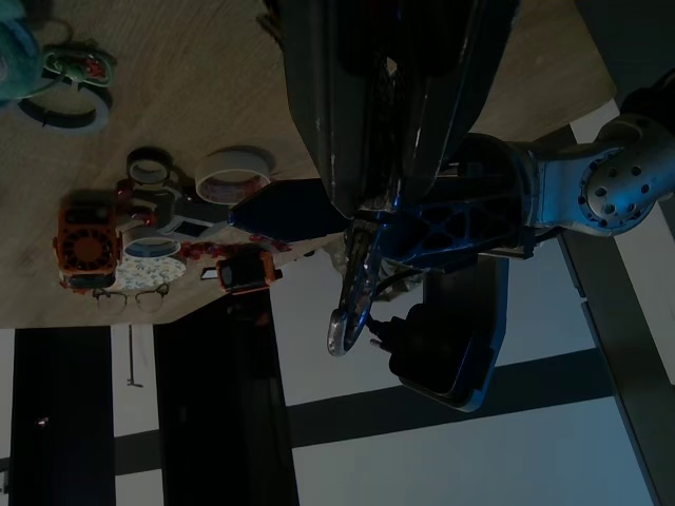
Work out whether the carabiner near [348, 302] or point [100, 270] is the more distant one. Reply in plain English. Probably point [100, 270].
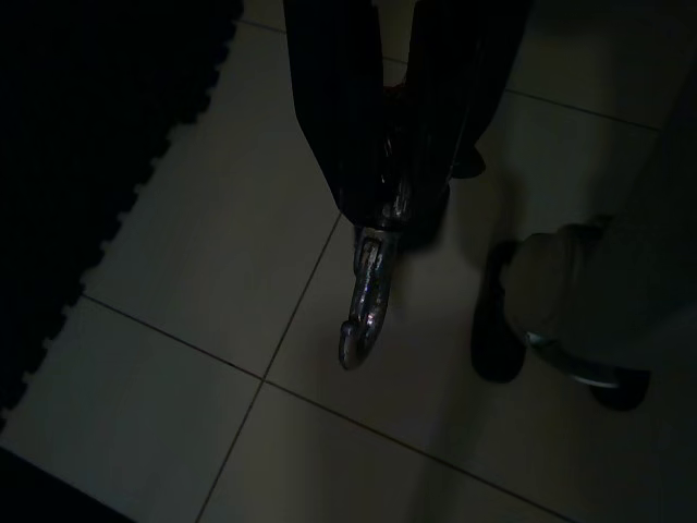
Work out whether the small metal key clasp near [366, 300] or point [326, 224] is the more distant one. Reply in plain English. Probably point [326, 224].
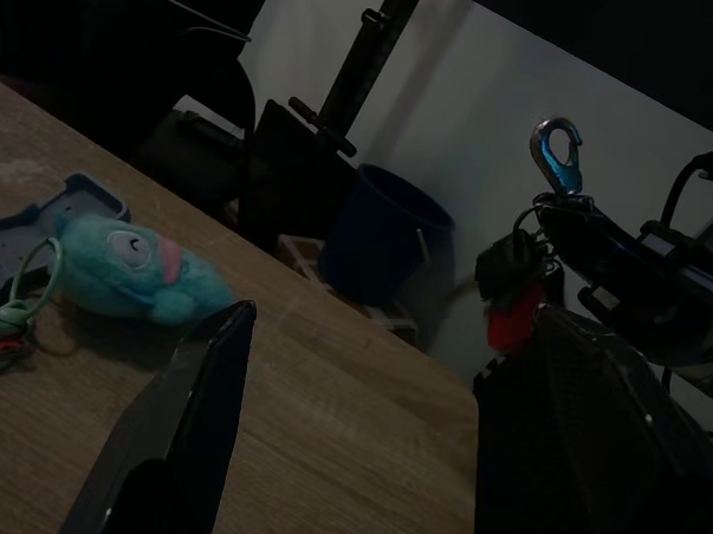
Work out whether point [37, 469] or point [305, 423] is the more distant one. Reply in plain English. Probably point [305, 423].
